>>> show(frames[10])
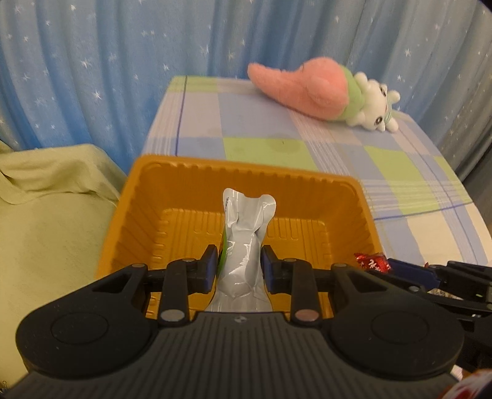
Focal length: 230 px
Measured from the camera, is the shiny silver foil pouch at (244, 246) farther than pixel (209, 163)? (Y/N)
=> N.
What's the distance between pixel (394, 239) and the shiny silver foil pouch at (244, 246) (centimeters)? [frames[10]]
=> 29.0
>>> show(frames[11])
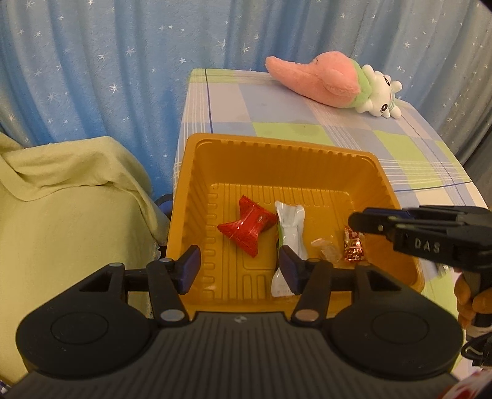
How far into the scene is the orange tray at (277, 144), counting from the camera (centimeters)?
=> 28.7
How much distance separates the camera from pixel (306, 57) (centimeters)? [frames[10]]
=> 57.7
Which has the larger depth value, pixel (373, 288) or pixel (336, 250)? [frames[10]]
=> pixel (336, 250)
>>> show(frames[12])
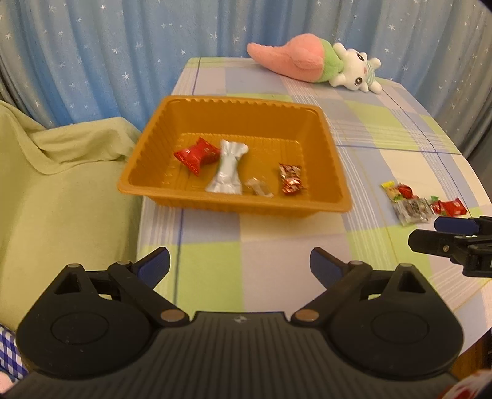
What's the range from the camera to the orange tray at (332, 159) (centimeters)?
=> 28.6
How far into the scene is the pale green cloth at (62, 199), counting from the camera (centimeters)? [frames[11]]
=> 63.1
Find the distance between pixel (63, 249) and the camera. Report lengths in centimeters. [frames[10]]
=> 52.3
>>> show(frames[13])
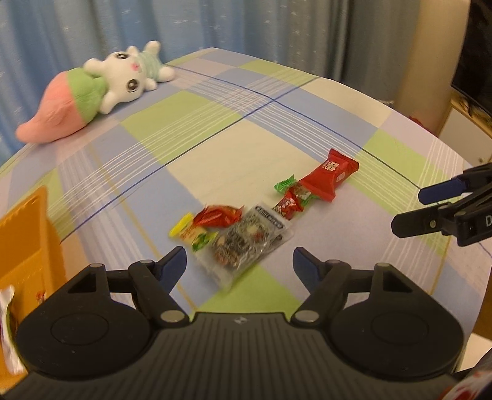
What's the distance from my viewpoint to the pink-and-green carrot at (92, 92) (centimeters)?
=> 34.5
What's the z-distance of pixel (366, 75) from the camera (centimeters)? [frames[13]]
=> 101.5
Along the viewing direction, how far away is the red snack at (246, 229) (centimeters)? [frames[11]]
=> 24.1
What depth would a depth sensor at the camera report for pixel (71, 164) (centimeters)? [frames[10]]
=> 55.8
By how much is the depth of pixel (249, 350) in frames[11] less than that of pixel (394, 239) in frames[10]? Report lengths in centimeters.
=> 25.2
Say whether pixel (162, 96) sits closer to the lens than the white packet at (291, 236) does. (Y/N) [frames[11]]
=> N.
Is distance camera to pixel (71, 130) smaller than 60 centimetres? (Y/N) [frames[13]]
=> Y.
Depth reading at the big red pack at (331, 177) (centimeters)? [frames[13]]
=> 23.2
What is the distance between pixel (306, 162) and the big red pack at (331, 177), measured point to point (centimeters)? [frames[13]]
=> 5.8
